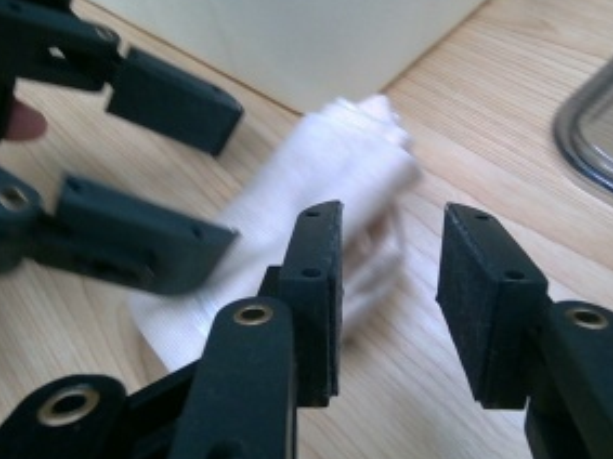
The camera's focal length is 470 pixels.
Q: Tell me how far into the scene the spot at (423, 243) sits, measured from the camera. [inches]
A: 6.2 in
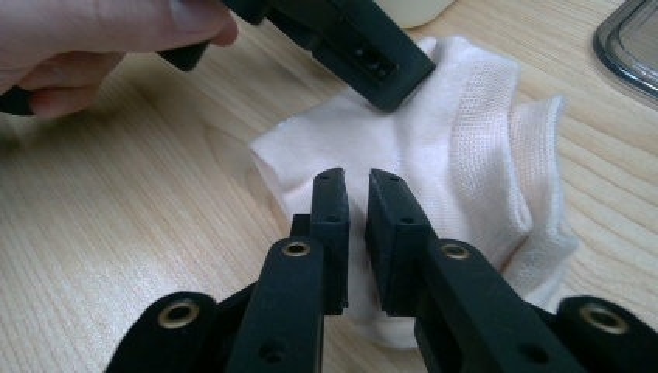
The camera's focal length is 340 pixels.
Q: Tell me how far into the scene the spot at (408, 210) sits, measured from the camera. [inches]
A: 3.0 in
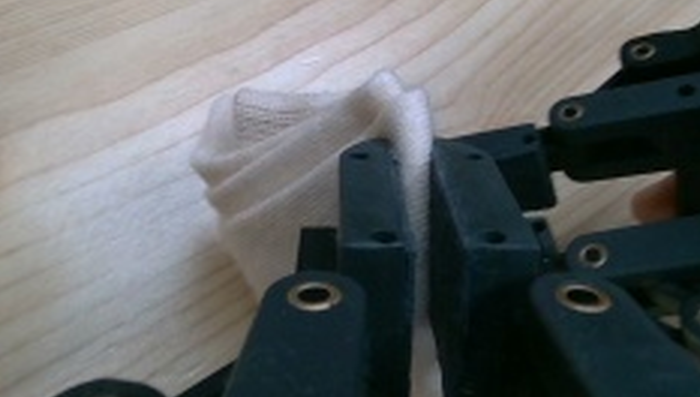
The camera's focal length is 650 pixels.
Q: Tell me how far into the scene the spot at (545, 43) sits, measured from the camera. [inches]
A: 8.7 in
